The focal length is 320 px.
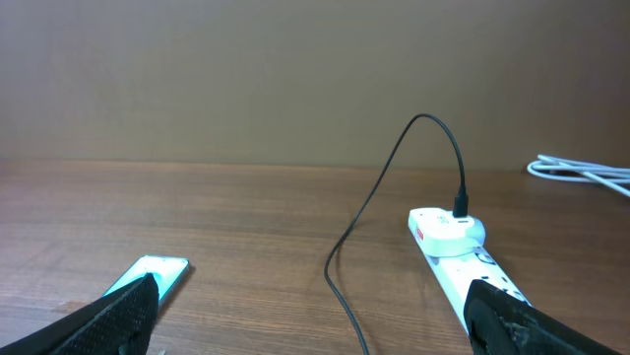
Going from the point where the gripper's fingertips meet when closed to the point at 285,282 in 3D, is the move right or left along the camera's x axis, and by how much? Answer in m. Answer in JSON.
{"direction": "left", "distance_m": 0.029}

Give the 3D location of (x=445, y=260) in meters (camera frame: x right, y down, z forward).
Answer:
(0.144, 0.091, 0.344)

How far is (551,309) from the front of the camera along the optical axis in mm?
314

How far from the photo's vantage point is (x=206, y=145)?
2.189ft

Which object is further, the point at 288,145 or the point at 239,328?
the point at 288,145

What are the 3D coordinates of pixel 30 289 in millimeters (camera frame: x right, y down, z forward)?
(-317, 127, 356)

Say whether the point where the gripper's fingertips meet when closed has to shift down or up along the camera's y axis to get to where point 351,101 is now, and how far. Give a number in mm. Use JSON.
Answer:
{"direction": "up", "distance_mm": 175}

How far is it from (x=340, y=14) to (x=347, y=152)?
24.8cm

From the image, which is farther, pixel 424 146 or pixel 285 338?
pixel 424 146

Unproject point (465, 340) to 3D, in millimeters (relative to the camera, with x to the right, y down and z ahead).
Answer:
(138, 148, 286)

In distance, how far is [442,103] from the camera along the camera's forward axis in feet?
1.888

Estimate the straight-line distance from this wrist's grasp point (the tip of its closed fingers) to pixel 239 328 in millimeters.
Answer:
246

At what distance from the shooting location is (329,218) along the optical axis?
1.553ft

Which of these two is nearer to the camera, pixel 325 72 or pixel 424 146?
pixel 325 72

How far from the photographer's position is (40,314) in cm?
32.4

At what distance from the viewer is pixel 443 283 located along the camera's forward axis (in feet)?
1.112

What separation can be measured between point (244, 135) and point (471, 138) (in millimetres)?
438

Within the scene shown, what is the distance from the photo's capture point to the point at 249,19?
1.808 ft

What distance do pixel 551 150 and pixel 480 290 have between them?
647mm

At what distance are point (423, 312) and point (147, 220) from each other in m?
0.402

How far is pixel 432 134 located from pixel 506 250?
0.884 feet

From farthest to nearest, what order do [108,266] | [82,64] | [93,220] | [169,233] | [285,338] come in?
[82,64]
[93,220]
[169,233]
[108,266]
[285,338]

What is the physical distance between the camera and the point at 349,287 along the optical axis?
34.7 centimetres

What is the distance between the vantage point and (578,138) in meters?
0.574

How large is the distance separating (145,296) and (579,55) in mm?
687

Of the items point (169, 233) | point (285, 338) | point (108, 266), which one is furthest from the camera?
point (169, 233)

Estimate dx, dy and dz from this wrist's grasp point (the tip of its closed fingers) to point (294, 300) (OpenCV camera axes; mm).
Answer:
(-18, 94, 238)
